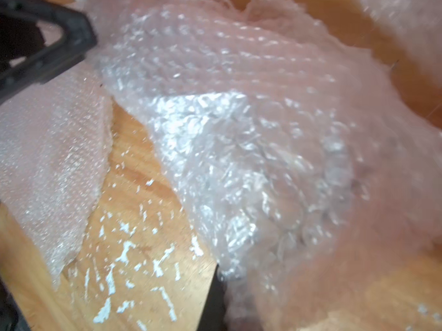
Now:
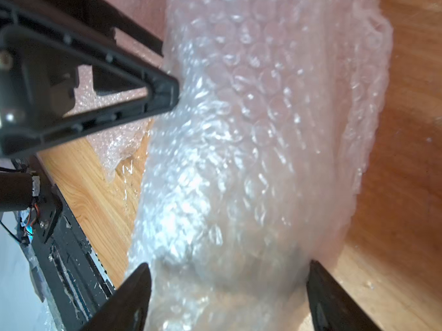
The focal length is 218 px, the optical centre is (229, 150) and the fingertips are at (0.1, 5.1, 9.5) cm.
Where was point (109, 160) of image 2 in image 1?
[54, 268]
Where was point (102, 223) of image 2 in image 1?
[55, 330]
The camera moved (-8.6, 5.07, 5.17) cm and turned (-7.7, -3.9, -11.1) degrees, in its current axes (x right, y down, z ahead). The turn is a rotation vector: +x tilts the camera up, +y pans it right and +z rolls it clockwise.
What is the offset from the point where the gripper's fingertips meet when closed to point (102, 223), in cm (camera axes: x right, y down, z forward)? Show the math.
In image 1: (55, 330)
Lens distortion: small
Without the rotation = (55, 330) rotated by (7.7, 3.9, 11.1) degrees = (66, 249)
Disparity in x = 66 − 102 = -36 px
Pixels from centre = 66 − 229 = -163 px
Depth = (focal length × move right − pixels from centre × move ahead) / disparity = (218 × (-8.6) − (-163) × 5.17) / (-36) = (-1874.8 − (-842.71)) / (-36) = -1032.09 / (-36) = 28.7 cm
Right of the camera ≈ -16.8 cm
Down from the camera ≈ 8.9 cm
From the fingertips = (right, down, depth) − fingertips = (-16.8, 8.9, 28.7) − (0.1, 5.1, 9.5) = (-16.9, 3.8, 19.2) cm
Is that point where the fingertips would close? no
